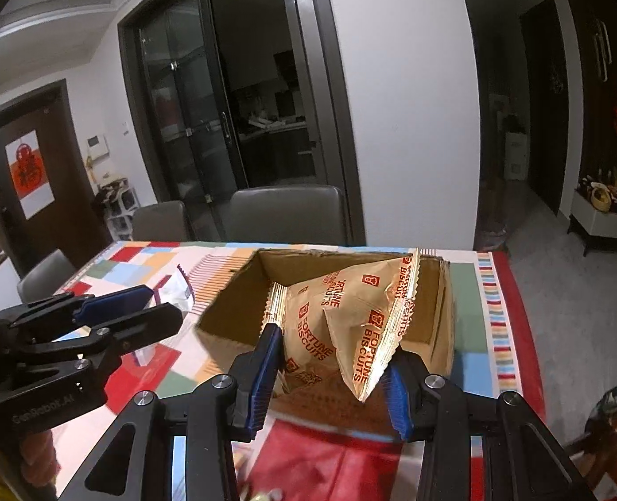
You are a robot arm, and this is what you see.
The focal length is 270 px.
**Question:** How far is it from the spot at pixel (544, 225) over to the tan fortune-biscuit packet at (346, 328)? Give it in inches. No need to be exact. Return JSON.
**Answer:** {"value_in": 101}

**Question:** Range to the spot at pixel (141, 111)? Give it in inches. No need to be exact. Return JSON.
**Answer:** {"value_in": 62}

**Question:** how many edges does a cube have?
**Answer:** twelve edges

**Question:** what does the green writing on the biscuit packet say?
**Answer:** the writing is red, and says fortune biscuits

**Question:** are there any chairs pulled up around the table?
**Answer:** yes, there are dark chairs along its far side.

**Question:** Depth reading at the tan fortune-biscuit packet at (346, 328)? Give it in inches. No need to be exact. Return JSON.
**Answer:** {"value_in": 4}

**Question:** How far is the spot at pixel (320, 433) from me, looking through this camera? Give it in inches. No need to be exact. Return JSON.
**Answer:** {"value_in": 11}

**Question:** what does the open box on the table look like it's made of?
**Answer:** cardboard

